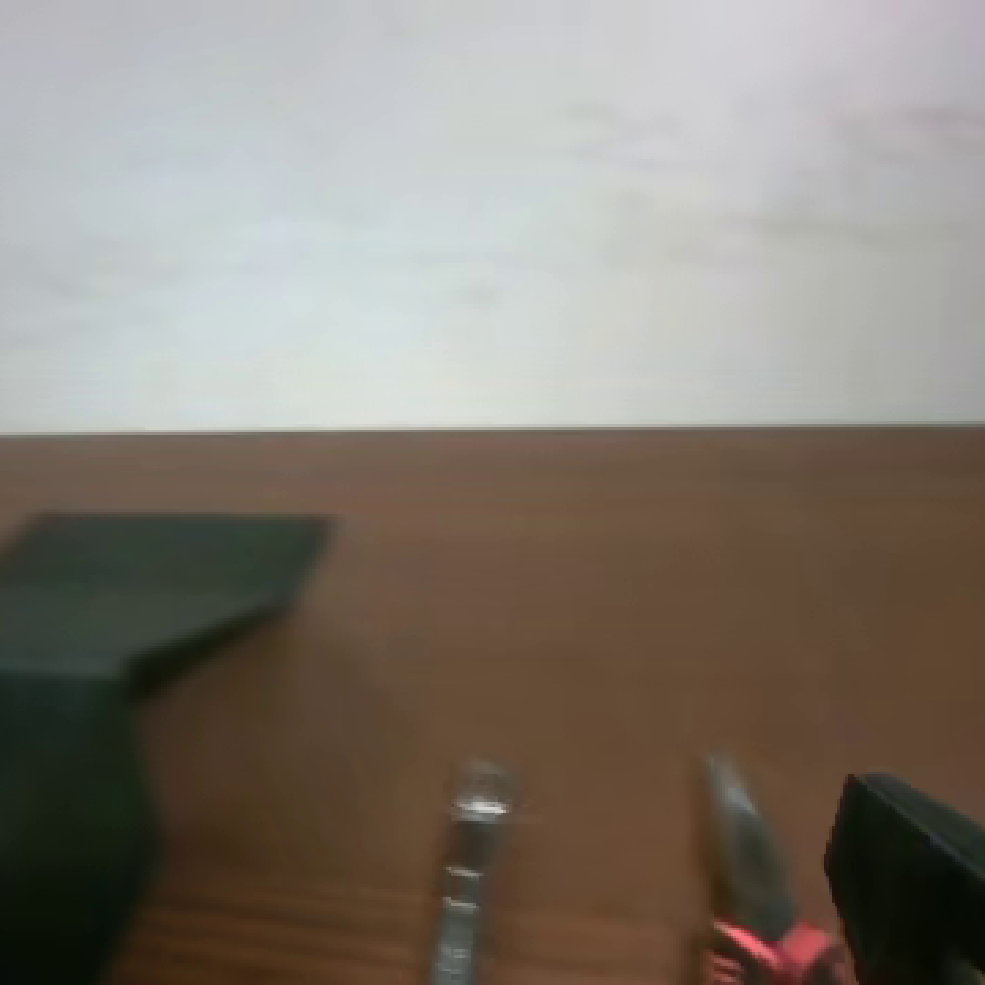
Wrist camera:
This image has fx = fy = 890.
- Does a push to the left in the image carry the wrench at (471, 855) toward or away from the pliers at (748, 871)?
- Away from.
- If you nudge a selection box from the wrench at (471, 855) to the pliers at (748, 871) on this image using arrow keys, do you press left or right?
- Right.
